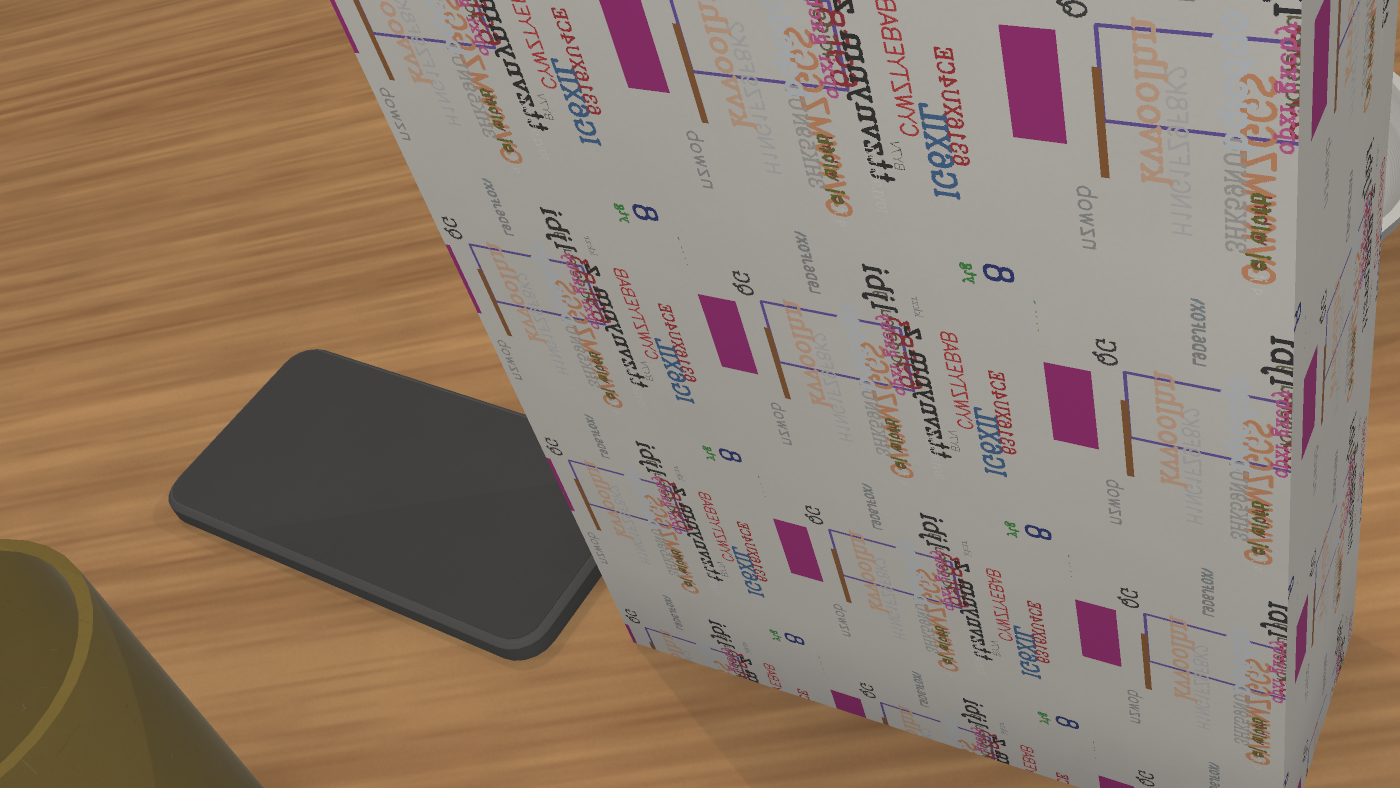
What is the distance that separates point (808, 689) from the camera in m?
0.377

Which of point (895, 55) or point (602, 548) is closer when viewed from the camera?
point (895, 55)

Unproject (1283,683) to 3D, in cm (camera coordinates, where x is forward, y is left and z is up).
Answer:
(28.5, -10.2, -5.1)

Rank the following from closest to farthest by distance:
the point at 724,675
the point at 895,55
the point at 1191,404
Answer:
the point at 895,55 < the point at 1191,404 < the point at 724,675

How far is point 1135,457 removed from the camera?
0.259 metres

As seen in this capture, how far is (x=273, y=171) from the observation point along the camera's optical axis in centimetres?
59.1

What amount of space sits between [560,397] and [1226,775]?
15.1 cm

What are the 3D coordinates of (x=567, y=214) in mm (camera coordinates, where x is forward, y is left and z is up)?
(284, 23, 31)

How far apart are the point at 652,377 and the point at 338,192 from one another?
29.5cm

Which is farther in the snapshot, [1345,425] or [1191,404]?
[1345,425]

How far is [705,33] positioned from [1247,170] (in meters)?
0.078

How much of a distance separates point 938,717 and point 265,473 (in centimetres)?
21.6

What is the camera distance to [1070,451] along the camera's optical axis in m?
0.266

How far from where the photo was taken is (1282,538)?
0.257 m

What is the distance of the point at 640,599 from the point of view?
38.5 centimetres

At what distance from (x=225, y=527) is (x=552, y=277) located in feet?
0.653

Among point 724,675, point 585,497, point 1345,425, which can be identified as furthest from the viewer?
point 724,675

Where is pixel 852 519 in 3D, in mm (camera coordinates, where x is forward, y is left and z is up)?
(313, -29, -24)

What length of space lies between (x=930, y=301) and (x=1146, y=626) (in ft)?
0.265

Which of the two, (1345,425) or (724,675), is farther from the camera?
(724,675)

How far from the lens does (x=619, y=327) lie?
30.3 cm

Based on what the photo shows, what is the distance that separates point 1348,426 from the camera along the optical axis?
0.946 ft

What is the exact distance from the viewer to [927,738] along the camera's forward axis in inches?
14.45
